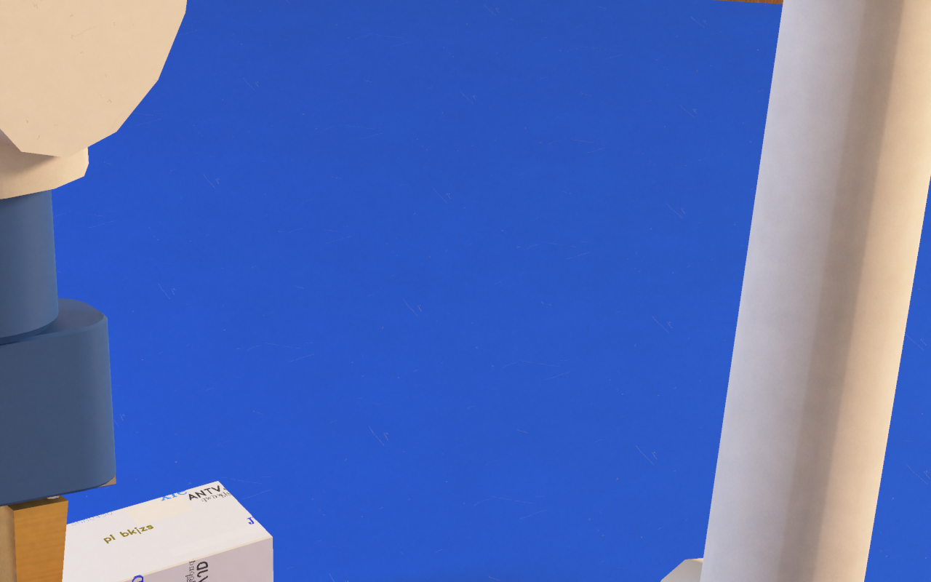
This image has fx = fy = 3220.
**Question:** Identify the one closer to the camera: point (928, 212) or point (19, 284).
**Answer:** Point (19, 284)

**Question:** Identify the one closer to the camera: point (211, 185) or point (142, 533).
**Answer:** Point (142, 533)

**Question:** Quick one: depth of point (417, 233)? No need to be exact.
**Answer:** Approx. 2.2 metres

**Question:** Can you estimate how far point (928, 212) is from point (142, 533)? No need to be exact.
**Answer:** Approx. 0.7 metres

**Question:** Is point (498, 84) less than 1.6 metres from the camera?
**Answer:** No

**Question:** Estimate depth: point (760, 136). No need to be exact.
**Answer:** Approx. 2.4 metres

